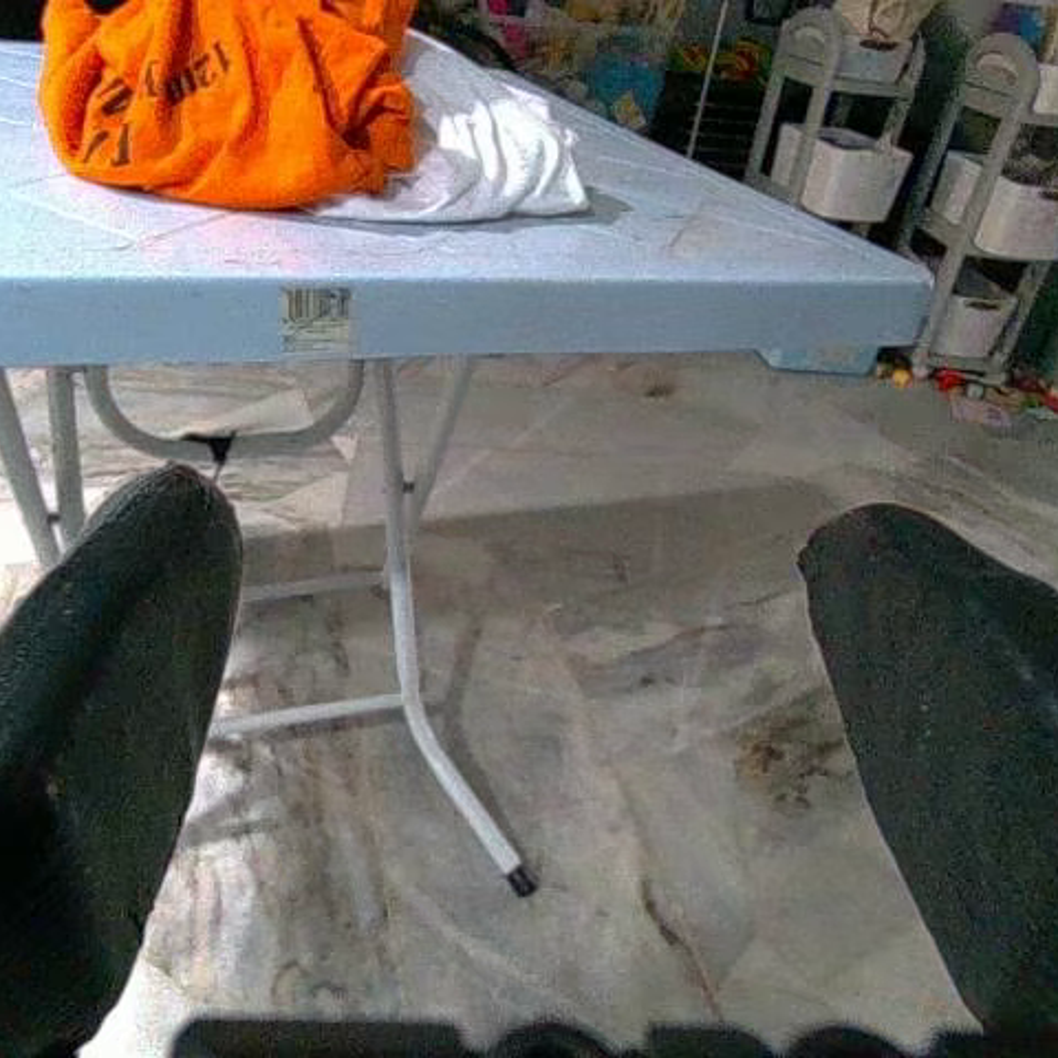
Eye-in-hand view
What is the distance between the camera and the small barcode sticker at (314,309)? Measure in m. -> It's about 0.414m away.
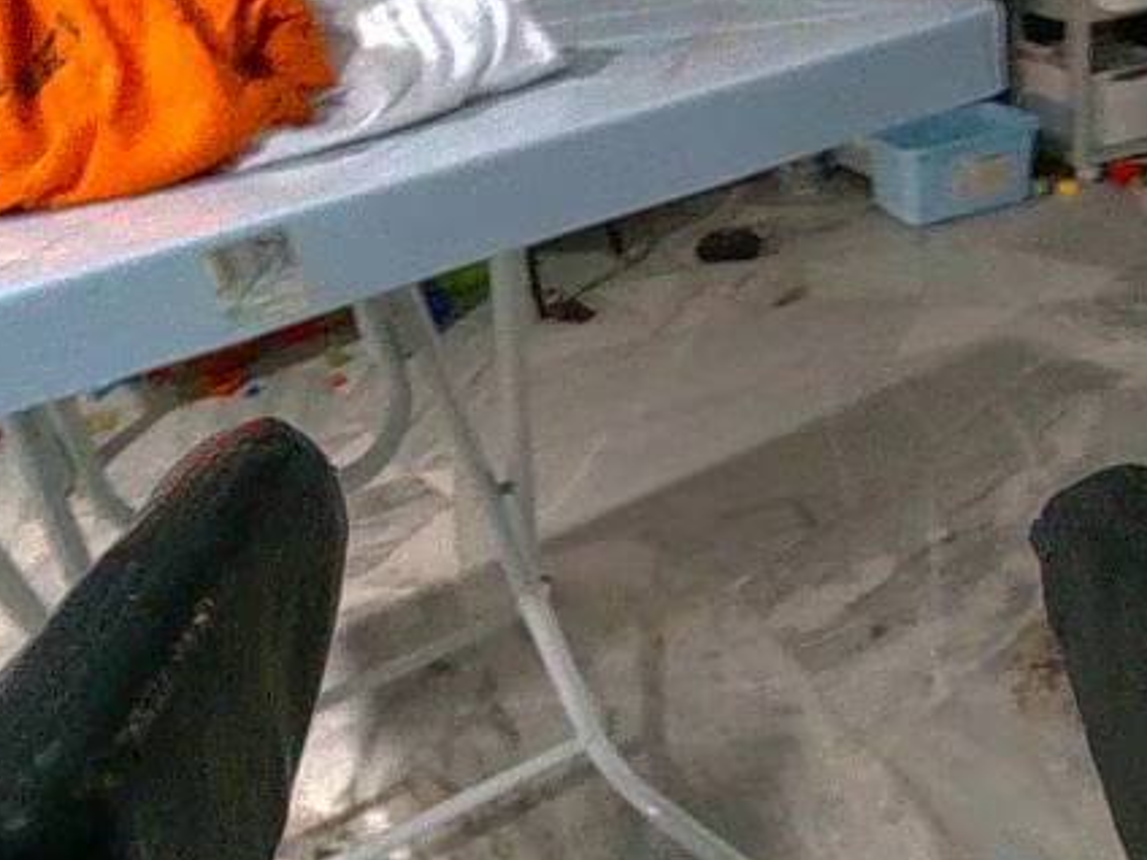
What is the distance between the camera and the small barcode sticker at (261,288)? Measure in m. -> It's about 0.414m away.
